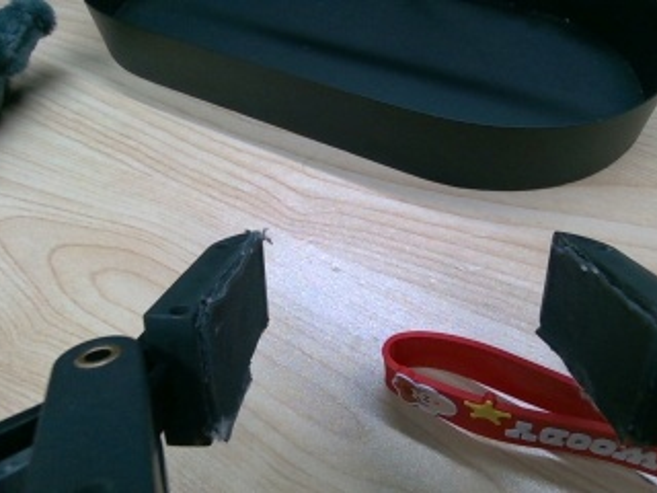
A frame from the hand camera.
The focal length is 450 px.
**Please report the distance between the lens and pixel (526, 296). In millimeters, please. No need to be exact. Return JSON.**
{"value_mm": 136}

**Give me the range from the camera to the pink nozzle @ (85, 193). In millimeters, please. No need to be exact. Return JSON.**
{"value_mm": null}

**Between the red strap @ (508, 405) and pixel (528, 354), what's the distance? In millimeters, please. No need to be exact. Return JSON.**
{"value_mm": 30}

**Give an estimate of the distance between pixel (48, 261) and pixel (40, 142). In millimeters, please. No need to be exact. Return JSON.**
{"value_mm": 71}

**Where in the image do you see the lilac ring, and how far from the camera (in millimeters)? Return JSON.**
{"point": null, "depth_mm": null}

